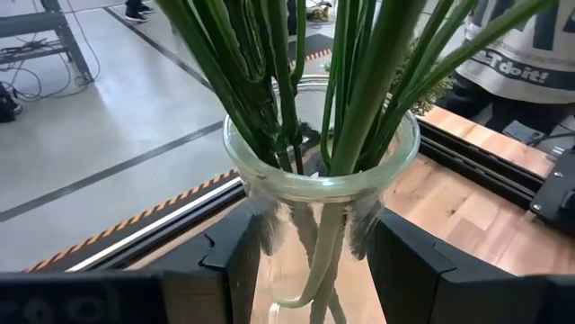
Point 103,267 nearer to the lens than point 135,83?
Yes.
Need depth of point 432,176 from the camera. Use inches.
Roughly 19.7 inches.
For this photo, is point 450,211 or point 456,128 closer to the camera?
That would be point 450,211.
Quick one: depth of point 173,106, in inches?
It's roughly 90.5 inches from the lens.
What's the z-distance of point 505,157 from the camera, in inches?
Somewhere near 20.9 inches.
